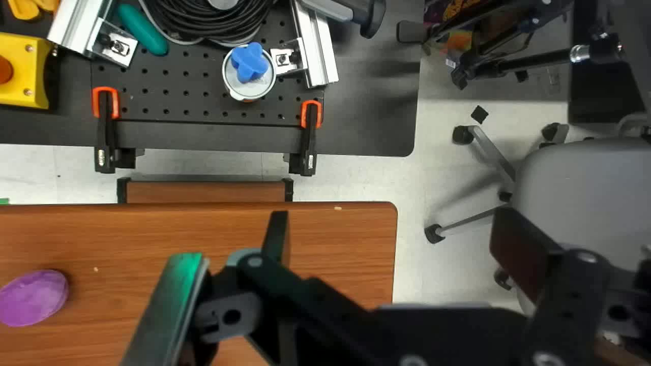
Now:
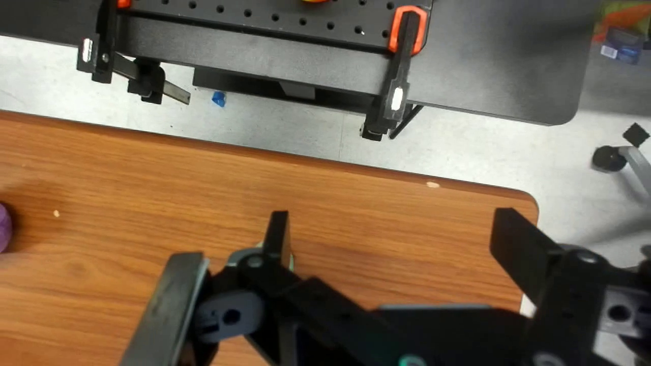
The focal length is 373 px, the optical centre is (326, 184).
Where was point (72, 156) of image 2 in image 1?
[101, 229]
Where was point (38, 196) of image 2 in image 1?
[80, 260]
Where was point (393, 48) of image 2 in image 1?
[304, 125]
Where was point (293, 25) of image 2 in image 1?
[237, 117]
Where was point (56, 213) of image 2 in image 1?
[95, 269]
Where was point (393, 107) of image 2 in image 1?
[309, 164]
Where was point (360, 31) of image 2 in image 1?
[281, 117]
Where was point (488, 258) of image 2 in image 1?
[374, 244]
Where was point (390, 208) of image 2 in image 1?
[315, 226]
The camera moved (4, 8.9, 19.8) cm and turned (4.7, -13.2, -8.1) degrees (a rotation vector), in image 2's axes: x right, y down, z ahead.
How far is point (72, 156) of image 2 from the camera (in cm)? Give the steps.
Same point in image 1: (101, 229)
Lens distortion: small
With the camera's turn undone = (101, 229) rotated by (-4.7, 13.2, 8.1) degrees = (198, 231)
Disparity in x = 198 - 72 = 126 px
Pixels from centre = 198 - 326 = -128 px
Depth = (focal length × move right - pixels from centre × move ahead) / disparity = (373 × 4 - (-128) × 19.8) / 126 = (1492 - (-2534.4)) / 126 = 4026.4 / 126 = 32.0 cm
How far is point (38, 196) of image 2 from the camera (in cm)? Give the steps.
Same point in image 1: (80, 260)
Lens distortion: small
With the camera's turn undone = (80, 260) rotated by (-4.7, 13.2, 8.1) degrees = (177, 255)
Disparity in x = 177 - 38 = 139 px
Pixels from centre = 177 - 326 = -149 px
Depth = (focal length × move right - pixels from centre × move ahead) / disparity = (373 × 4 - (-149) × 19.8) / 139 = (1492 - (-2950.2)) / 139 = 4442.2 / 139 = 32.0 cm
